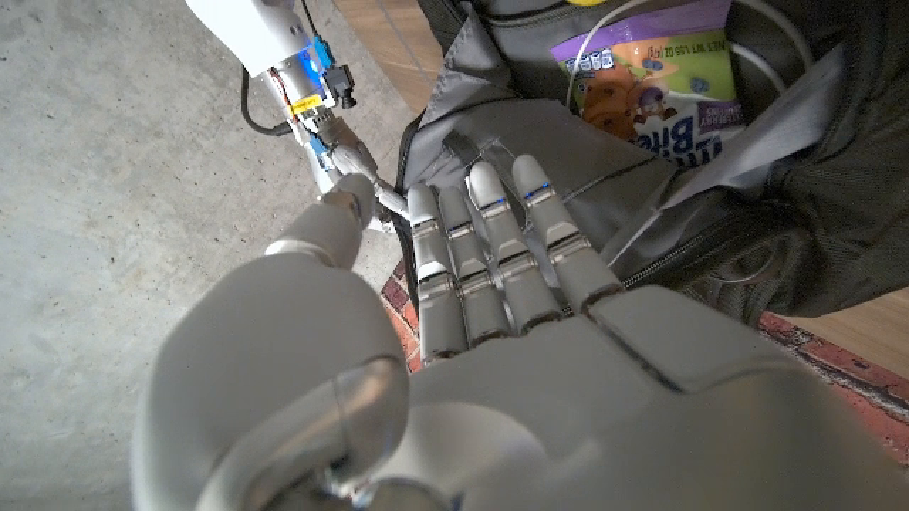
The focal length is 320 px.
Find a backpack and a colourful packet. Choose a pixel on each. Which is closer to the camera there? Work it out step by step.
Backpack: pixel (764, 232), depth ≈ 19.3 cm
Colourful packet: pixel (655, 85), depth ≈ 26.2 cm
Depths: 19.3 < 26.2
Answer: backpack
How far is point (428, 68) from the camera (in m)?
0.660
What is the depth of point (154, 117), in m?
0.637
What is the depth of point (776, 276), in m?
0.238
